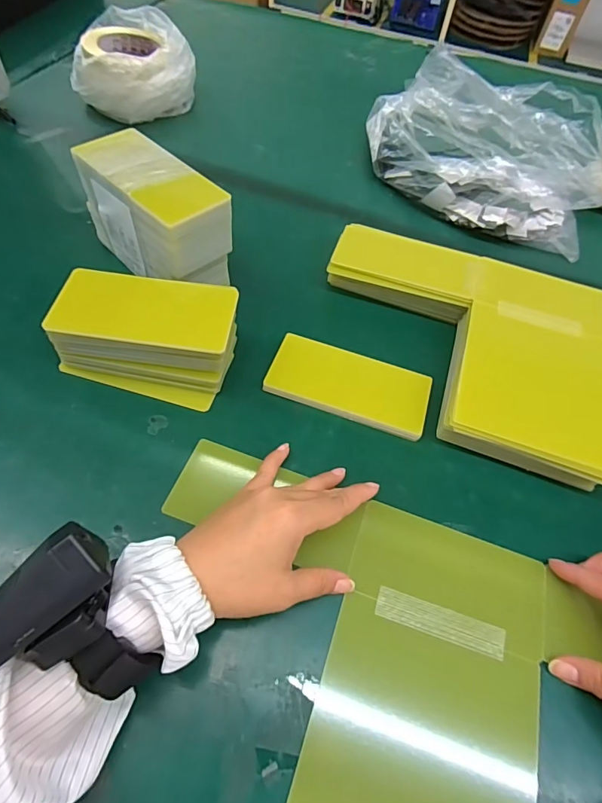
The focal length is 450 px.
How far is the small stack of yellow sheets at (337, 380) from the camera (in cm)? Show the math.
Opposite edges: (272, 361), (427, 412)
Physical size ≈ 14.9 cm
Size in the image = √((427 - 272)² + (412 - 361)²) = 163 px
Distance = focal length · physical size / size in the image = 450 · 14.9 / 163 = 41.1 cm
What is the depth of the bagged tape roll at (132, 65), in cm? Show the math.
Opposite edges: (71, 68), (195, 68)
Physical size ≈ 17.9 cm
Size in the image = 195 - 71 = 124 px
Distance = focal length · physical size / size in the image = 450 · 17.9 / 124 = 65.0 cm
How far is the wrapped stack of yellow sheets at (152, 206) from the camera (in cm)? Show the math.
Opposite edges: (71, 156), (228, 265)
Physical size ≈ 18.5 cm
Size in the image = √((228 - 71)² + (265 - 156)²) = 191 px
Distance = focal length · physical size / size in the image = 450 · 18.5 / 191 = 43.6 cm
